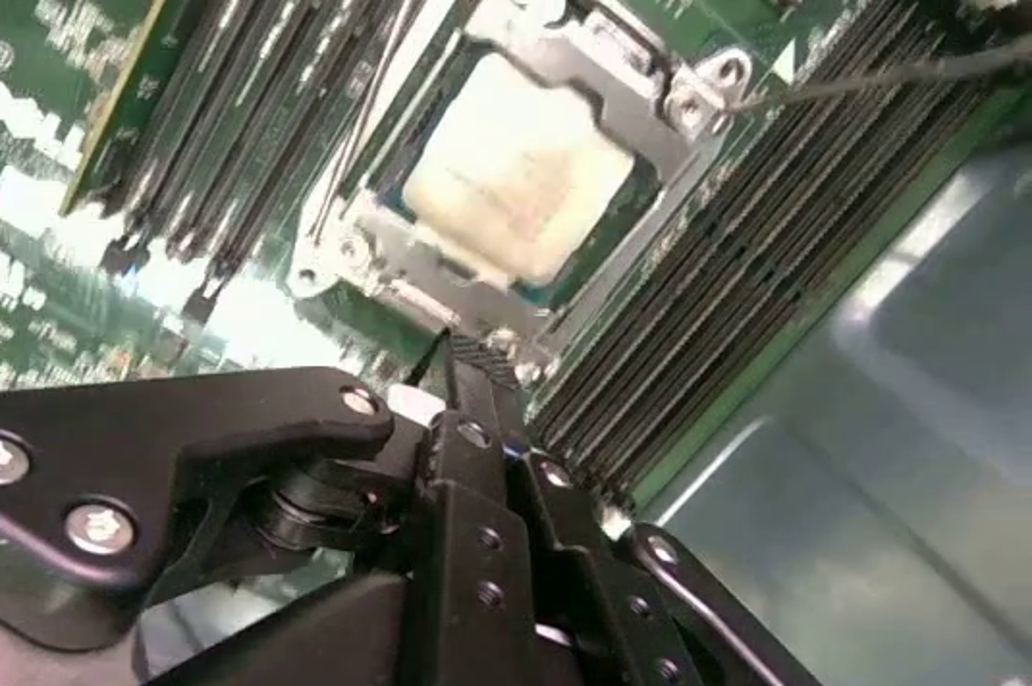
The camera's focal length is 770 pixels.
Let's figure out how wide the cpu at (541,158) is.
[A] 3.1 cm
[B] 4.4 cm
B

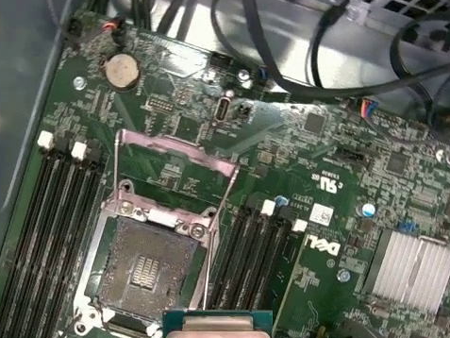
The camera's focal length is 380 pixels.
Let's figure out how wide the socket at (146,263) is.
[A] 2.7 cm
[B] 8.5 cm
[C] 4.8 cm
C

